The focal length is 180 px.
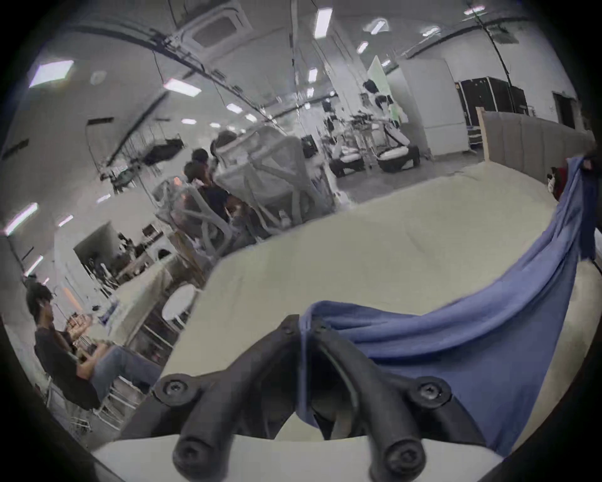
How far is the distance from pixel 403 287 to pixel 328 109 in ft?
11.935

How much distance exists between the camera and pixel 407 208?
69.7 centimetres

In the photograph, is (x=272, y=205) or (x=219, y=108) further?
(x=219, y=108)

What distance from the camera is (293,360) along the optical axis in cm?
8.4

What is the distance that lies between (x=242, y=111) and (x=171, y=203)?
6.691 meters

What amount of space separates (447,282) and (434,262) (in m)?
0.083

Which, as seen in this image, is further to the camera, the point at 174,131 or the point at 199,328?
the point at 174,131

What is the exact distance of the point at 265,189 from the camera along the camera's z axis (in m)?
0.935

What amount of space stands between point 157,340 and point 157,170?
713.3cm

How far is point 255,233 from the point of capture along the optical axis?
1504 millimetres

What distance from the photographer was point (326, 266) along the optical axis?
61.9 centimetres

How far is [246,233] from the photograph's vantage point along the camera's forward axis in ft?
4.817

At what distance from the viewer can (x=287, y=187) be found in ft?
3.144

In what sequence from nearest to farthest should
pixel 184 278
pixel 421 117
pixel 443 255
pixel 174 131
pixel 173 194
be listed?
pixel 443 255 → pixel 173 194 → pixel 184 278 → pixel 421 117 → pixel 174 131

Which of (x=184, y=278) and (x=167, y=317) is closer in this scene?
(x=167, y=317)

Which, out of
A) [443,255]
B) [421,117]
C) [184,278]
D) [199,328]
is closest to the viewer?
[443,255]

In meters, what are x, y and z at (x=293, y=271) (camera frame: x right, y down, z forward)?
(-0.033, 0.114, 0.678)

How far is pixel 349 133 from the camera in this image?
121.18 inches

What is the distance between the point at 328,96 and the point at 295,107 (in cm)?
138.1

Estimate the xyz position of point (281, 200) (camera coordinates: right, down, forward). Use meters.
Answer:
(-0.119, -0.243, 1.023)

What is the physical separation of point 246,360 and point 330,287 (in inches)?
19.02

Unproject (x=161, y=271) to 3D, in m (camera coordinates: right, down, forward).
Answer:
(-1.291, 0.280, 1.308)

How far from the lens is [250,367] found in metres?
0.063
